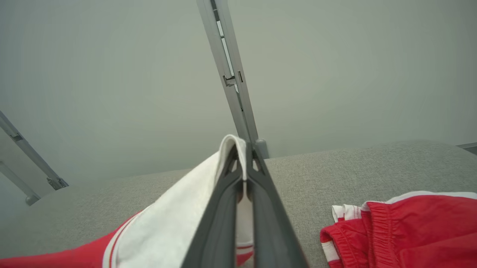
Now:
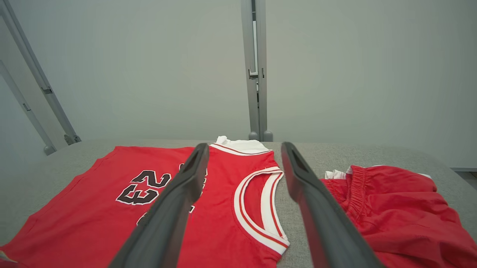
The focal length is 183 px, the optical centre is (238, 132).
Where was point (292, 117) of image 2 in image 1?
[284, 120]
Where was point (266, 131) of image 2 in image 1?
[258, 140]
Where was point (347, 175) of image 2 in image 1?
[363, 212]
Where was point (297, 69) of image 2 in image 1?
[279, 65]
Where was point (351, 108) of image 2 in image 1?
[350, 98]
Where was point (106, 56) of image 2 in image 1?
[64, 90]
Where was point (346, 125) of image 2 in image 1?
[347, 118]
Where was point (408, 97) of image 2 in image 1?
[415, 74]
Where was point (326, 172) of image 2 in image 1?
[334, 207]
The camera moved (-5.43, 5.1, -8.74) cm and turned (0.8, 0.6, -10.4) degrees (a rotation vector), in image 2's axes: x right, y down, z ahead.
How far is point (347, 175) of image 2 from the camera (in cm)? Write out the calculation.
In image 1: (363, 212)
Lens distortion: small
Without the rotation = (363, 212) rotated by (-0.8, -0.6, 10.4) degrees = (344, 236)
Parallax in y = 236 − 175 = 61 px
Pixels from centre = 236 − 132 = 104 px
Depth = (focal length × move down − pixels from centre × move ahead) ÷ parallax = (183 × 5.1 − 104 × (-8.74)) ÷ 61 = (933.3 − (-908.96)) ÷ 61 = 1842.26 ÷ 61 = 30.2 cm
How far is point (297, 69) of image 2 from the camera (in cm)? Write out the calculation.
In image 1: (279, 65)
Lens distortion: small
Without the rotation = (279, 65) rotated by (-0.8, -0.6, 10.4) degrees = (288, 76)
Parallax in x = 288 − 297 = -9 px, too small to triangulate
Depth by eye ≈ 61.1 cm
